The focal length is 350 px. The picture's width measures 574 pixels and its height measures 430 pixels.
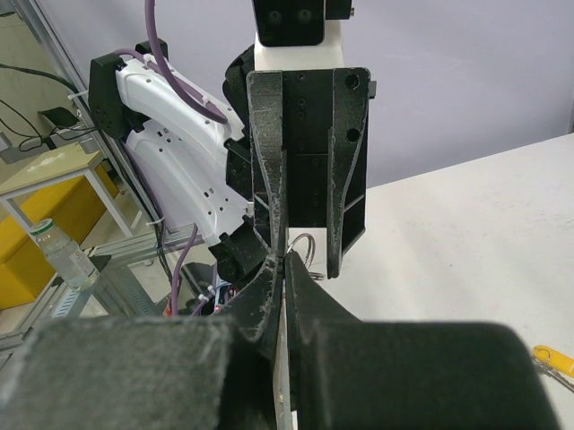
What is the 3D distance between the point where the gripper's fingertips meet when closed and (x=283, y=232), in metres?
0.023

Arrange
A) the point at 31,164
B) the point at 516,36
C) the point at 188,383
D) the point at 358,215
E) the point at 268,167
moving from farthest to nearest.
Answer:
the point at 31,164
the point at 516,36
the point at 358,215
the point at 268,167
the point at 188,383

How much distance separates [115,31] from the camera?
64.6 cm

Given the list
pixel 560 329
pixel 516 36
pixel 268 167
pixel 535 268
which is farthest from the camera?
pixel 516 36

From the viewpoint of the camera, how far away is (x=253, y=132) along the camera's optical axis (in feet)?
0.654

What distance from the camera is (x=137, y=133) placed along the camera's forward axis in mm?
462

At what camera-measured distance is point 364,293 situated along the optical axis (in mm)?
543

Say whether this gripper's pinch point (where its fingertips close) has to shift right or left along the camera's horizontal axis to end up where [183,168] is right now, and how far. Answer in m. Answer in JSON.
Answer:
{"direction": "left", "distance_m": 0.145}

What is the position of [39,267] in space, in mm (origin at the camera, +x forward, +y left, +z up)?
(2296, 1652, -332)

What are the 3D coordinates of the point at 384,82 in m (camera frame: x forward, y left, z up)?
(0.731, -0.202, 0.284)

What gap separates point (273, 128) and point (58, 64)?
26.24 inches

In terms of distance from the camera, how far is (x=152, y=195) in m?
0.821

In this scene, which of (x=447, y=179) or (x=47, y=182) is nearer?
(x=447, y=179)

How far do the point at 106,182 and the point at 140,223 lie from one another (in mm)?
1008

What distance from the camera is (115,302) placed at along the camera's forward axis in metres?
0.867

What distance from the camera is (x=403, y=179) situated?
78.4 centimetres

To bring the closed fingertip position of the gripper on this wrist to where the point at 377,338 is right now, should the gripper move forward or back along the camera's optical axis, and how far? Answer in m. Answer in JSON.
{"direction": "back", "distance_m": 0.116}

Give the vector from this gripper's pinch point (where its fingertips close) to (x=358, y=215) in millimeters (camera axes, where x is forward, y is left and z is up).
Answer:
(75, -46, 19)

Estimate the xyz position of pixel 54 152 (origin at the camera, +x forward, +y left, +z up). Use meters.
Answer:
(2.316, 1.569, 0.435)

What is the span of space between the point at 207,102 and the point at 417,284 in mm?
394

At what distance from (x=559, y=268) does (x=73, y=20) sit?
89.8 cm

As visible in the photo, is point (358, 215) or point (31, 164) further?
point (31, 164)

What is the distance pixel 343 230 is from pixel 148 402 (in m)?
0.190

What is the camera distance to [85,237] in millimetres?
2782

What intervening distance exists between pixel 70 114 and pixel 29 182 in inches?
67.17

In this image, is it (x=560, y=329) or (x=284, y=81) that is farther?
(x=560, y=329)

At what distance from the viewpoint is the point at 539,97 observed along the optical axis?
30.12 inches
